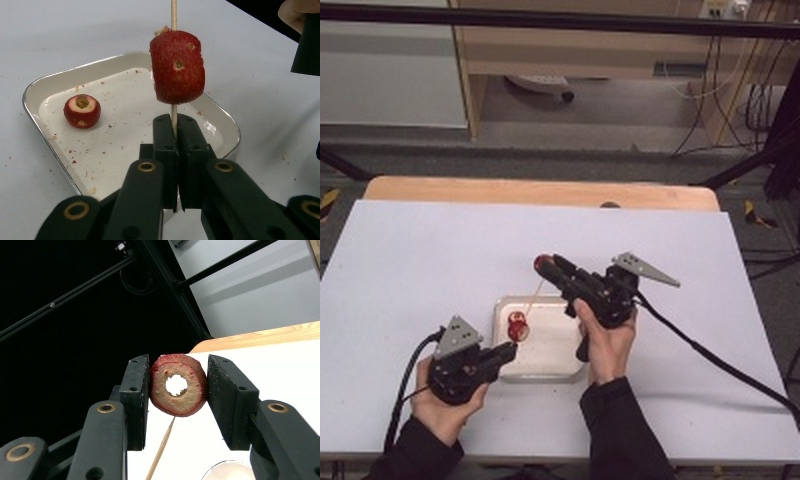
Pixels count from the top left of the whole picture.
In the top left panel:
The camera is separated from the spot at <112, 162> by 0.167 m.
From the lens, the spot at <80, 32> is about 0.277 m away.
Measured point to point, the tray at <33, 94> and the spot at <112, 162> are 0.089 m apart.
The tray at <33, 94> appears at a camera distance of 0.177 m.
Looking through the camera, the spot at <70, 195> is about 0.146 m away.
Looking through the camera, the spot at <244, 64> is about 0.325 m away.
The picture puts the spot at <115, 172> at a depth of 0.162 m.
Between the spot at <92, 26> and the spot at <47, 193>, the more distant from the lens is the spot at <92, 26>.
